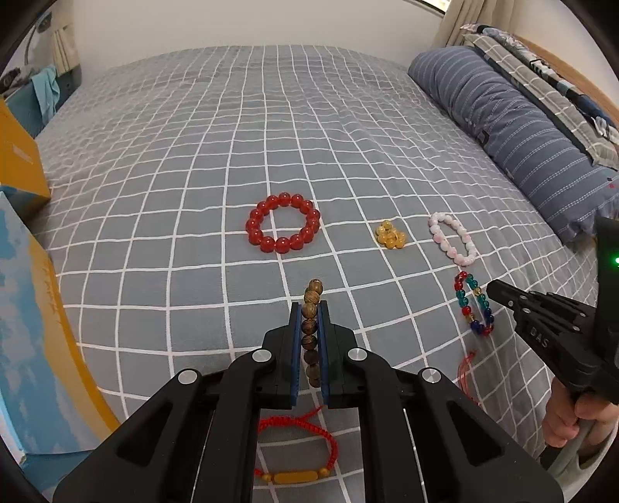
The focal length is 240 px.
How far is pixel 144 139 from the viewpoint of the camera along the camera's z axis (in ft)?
1.02

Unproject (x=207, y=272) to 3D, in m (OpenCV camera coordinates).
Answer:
(-0.084, 0.016, 0.187)

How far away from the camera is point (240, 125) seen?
35.3cm

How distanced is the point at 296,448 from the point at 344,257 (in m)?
0.17

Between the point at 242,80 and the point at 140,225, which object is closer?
the point at 140,225

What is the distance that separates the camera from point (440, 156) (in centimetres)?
40.2

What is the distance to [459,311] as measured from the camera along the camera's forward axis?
20.0cm

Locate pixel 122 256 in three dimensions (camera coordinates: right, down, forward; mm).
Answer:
(-178, 2, 178)

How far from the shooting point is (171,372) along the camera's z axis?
13.6cm

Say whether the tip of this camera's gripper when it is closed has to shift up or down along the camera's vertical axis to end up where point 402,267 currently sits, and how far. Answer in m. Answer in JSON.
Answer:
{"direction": "up", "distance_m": 0.022}

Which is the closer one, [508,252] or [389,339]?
[389,339]

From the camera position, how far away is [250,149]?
309 millimetres

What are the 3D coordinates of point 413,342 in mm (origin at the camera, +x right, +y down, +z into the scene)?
(89, 74, 177)

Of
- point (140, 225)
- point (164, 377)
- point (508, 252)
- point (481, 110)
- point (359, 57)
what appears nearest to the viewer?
point (164, 377)

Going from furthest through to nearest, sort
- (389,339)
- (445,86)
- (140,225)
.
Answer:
(445,86)
(140,225)
(389,339)

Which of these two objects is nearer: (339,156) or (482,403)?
(482,403)

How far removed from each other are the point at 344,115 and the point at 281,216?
338 mm

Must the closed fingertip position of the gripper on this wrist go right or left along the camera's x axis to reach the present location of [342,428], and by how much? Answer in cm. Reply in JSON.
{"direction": "right", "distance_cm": 2.5}

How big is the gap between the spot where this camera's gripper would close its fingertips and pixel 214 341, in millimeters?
78

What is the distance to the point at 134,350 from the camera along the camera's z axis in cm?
13.6

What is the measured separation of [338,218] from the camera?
0.807 feet

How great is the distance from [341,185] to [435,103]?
2.467 ft

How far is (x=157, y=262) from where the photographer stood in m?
0.18

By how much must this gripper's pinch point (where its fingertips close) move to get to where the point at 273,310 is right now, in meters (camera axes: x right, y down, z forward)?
(-0.026, 0.008, 0.046)

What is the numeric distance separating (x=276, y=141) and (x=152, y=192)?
194 millimetres

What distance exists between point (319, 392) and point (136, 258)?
0.20 metres
